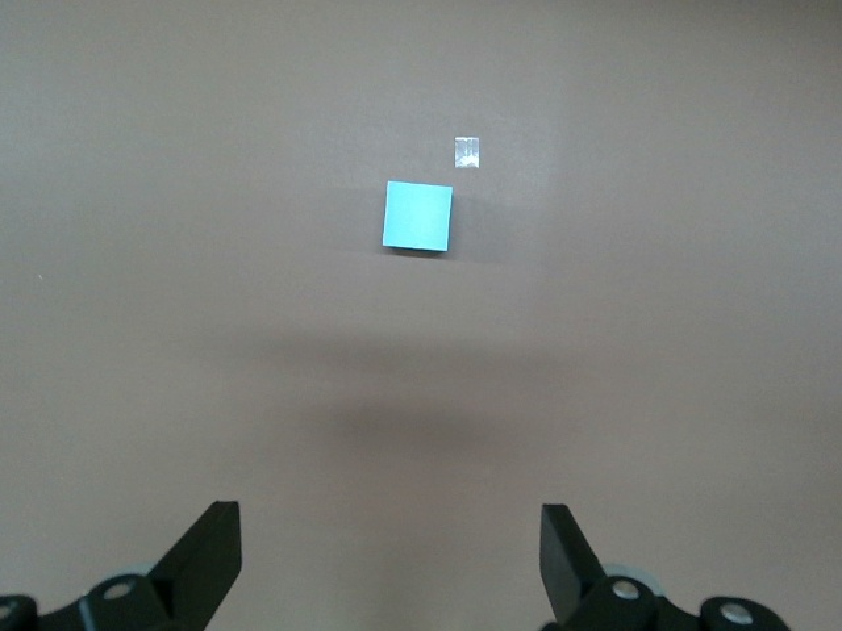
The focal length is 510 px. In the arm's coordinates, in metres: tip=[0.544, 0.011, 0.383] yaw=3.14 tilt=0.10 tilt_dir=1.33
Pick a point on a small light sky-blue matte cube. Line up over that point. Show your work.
Small light sky-blue matte cube: pixel (416, 222)
Spot straight below the gripper: (424, 311)
Gap right in the picture ≈ -0.004 m
Gap up in the picture ≈ 0.094 m
Picture right, in the arm's axes = (cos(yaw), sin(yaw)) = (cos(3.14), sin(3.14)) = (-1.000, 0.002)
Picture up, in the arm's axes = (-sin(yaw), cos(yaw)) = (-0.002, -1.000)
Move = gap right × picture right + gap up × picture up = -0.004 × (-1.000, 0.002) + 0.094 × (-0.002, -1.000) = (0.004, -0.094) m
New position = tip + move = (0.544, 0.011) + (0.004, -0.094) = (0.548, -0.083) m
Distance to move = √(0.004² + (-0.094)²) = 0.094 m
Lined up before moving (within 0.02 m)? 0.094 ≥ 0.02, so no
